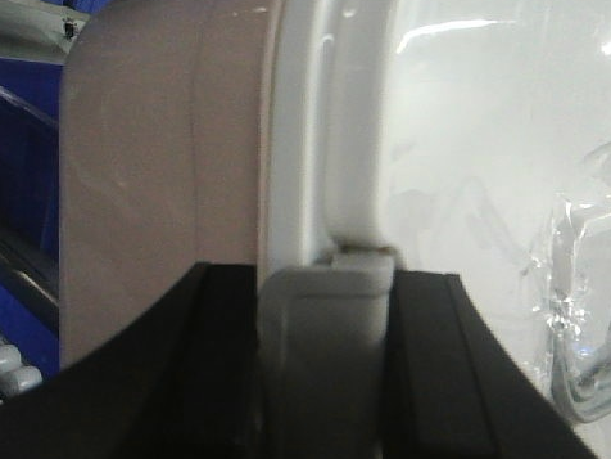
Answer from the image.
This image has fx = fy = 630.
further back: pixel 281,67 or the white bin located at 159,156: white bin located at 159,156
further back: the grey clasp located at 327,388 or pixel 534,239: pixel 534,239
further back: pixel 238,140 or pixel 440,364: pixel 238,140
